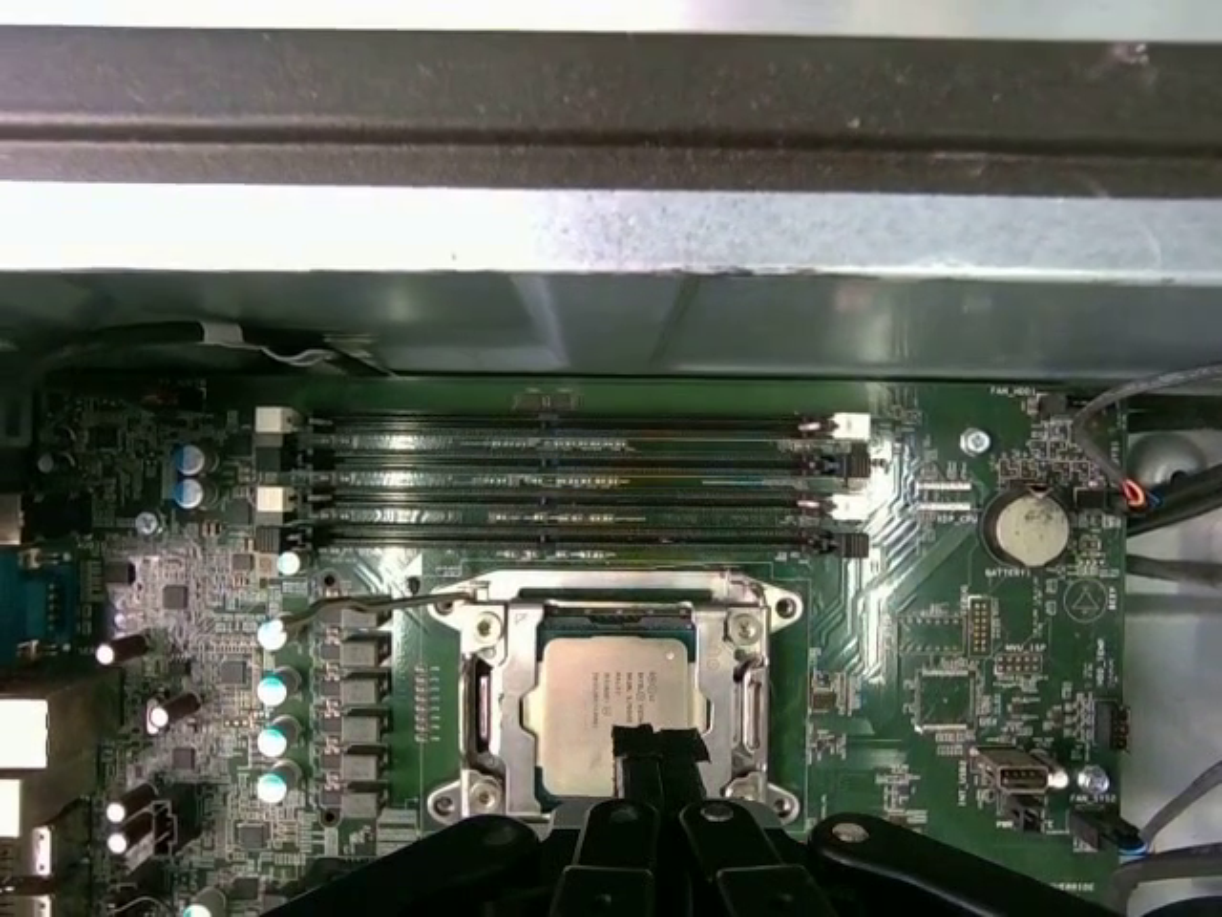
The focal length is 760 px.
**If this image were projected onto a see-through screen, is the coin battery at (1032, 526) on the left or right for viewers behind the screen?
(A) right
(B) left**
B

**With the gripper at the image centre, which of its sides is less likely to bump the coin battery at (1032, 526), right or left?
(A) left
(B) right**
A

